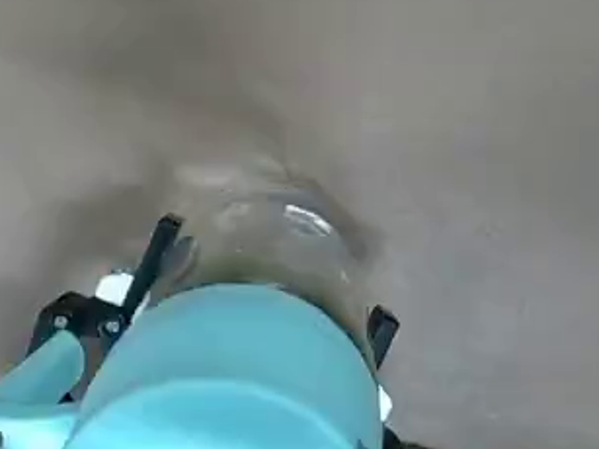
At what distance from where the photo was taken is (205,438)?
12.3 cm

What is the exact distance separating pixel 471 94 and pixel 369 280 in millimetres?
87

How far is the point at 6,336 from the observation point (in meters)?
0.33

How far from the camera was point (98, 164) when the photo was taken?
1.018 feet

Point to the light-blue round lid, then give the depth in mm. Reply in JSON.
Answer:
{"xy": [227, 395], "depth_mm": 122}

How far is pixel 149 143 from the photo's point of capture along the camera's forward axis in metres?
0.31

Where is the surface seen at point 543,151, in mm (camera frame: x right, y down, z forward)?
(100, -30, 314)

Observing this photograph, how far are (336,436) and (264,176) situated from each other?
0.652 feet

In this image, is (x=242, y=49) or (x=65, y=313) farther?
(x=242, y=49)

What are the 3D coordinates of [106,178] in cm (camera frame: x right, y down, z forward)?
(-8.0, -1.9, 31.2)

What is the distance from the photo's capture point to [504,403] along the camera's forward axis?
338 mm

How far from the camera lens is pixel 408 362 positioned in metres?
0.33

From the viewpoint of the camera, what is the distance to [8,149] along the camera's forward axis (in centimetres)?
30.8

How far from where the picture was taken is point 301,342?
0.14 meters

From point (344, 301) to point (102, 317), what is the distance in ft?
0.33

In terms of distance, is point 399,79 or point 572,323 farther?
point 572,323

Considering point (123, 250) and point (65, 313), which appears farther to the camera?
point (123, 250)

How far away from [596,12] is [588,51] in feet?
0.05
